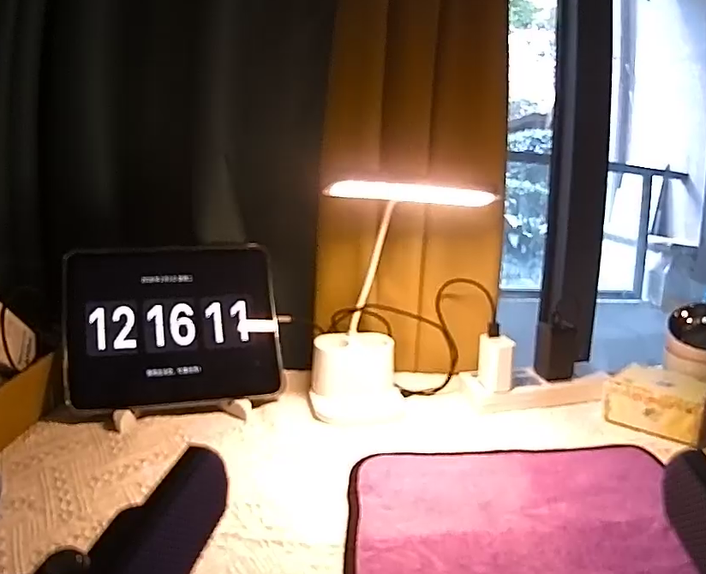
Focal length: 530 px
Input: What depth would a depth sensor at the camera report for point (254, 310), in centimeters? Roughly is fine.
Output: 60
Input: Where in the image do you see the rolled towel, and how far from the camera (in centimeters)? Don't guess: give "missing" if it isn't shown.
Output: missing
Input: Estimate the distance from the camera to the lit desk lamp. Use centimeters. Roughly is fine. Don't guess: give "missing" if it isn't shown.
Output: 59
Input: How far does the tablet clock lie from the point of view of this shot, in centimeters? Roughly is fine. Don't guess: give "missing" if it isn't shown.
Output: 56
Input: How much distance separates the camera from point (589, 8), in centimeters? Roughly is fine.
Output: 66
